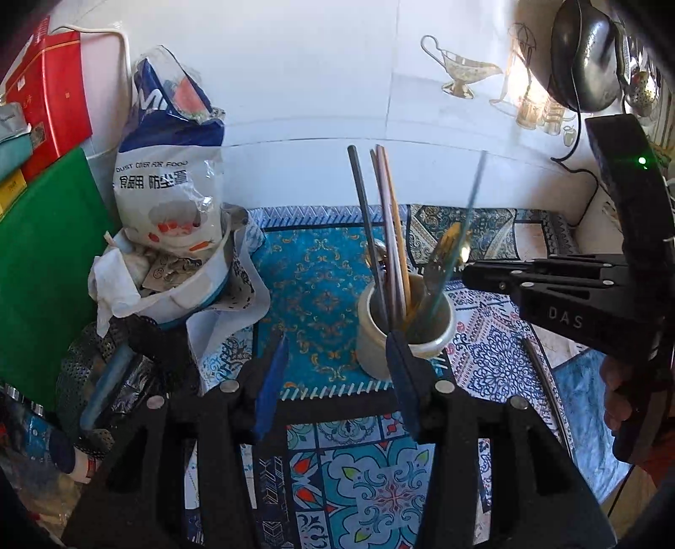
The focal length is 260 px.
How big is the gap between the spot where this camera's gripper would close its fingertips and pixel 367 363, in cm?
14.5

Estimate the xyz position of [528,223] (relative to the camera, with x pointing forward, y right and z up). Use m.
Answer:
(0.432, 0.403, 0.103)

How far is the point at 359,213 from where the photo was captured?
0.386 meters

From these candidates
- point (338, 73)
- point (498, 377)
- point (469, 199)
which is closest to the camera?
point (338, 73)

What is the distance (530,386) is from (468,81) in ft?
1.387

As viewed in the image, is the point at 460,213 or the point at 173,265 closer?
the point at 173,265

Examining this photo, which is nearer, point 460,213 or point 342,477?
point 342,477

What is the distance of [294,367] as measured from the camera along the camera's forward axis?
0.279 meters

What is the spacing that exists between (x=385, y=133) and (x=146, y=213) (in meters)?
0.309

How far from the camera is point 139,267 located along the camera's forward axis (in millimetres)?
256

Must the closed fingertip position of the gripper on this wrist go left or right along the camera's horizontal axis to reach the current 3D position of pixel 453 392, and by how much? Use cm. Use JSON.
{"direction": "right", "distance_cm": 3.7}

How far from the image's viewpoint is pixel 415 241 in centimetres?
41.8

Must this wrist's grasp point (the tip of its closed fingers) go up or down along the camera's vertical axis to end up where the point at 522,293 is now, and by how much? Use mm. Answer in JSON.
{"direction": "up", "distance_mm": 24}

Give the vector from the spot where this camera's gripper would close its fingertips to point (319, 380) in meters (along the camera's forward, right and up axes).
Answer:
(0.139, -0.020, -0.085)

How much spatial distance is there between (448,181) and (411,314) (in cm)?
24.5

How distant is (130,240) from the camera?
0.862 ft

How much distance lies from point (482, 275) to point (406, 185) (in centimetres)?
25.5

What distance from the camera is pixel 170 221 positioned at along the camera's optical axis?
0.223 metres

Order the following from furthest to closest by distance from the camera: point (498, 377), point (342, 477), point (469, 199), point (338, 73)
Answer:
point (469, 199)
point (498, 377)
point (338, 73)
point (342, 477)

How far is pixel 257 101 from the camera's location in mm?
255

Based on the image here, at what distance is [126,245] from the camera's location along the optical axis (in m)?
0.264

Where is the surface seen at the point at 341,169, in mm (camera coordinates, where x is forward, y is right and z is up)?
(342, 5, 144)

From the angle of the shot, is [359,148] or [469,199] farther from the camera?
[469,199]

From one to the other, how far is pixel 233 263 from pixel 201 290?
0.057 metres

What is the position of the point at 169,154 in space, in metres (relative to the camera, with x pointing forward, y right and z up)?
(0.186, -0.157, 0.110)

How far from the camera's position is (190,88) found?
14.6 cm
